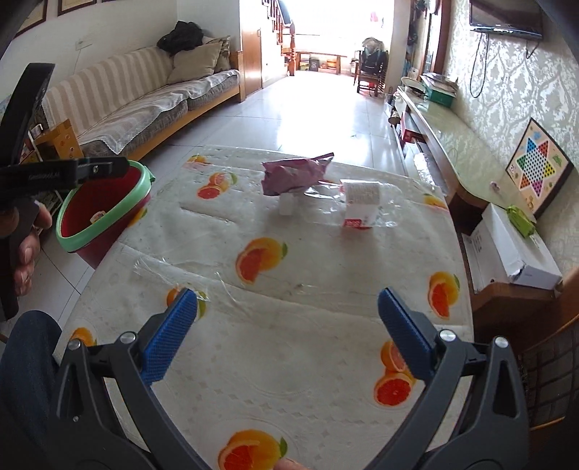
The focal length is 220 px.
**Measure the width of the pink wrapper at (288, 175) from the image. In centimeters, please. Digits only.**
4.6

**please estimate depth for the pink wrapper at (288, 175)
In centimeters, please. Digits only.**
30.4

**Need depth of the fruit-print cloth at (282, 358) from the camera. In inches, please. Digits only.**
7.5

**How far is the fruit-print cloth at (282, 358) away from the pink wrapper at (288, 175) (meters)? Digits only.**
0.230

